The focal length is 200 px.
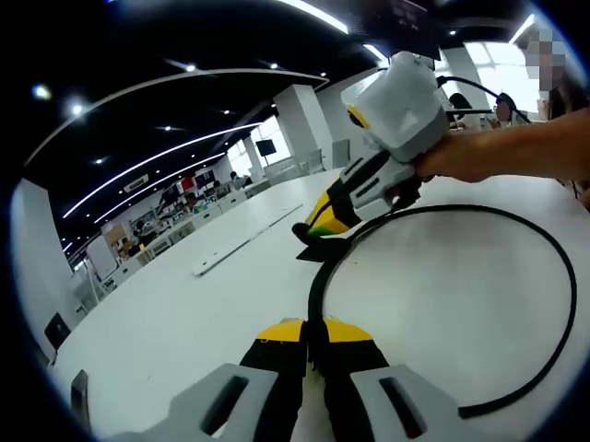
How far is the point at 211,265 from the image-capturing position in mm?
304

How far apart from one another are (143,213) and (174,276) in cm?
682.0

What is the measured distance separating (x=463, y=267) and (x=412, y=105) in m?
0.127

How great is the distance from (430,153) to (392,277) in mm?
107

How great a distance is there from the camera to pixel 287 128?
3.933 metres

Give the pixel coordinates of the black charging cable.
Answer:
(572, 285)

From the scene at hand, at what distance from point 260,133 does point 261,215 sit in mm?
5700

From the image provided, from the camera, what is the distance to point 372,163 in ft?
0.588

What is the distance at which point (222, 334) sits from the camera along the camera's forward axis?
145mm

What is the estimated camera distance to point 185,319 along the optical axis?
0.180m

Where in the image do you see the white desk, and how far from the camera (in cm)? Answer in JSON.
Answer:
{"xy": [165, 312], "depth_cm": 20.7}

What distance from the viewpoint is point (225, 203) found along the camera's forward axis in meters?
2.152

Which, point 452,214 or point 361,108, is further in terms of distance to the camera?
point 452,214

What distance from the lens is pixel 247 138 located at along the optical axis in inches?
210.21

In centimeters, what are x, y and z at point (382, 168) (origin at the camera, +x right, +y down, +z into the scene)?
(6.4, -5.1, 15.8)

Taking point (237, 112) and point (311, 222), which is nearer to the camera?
point (311, 222)

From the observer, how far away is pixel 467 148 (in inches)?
4.53

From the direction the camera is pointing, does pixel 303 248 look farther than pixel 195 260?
No

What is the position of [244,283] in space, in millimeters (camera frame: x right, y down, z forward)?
(-80, 68, 221)

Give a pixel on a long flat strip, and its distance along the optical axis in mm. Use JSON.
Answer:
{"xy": [243, 241], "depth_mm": 361}
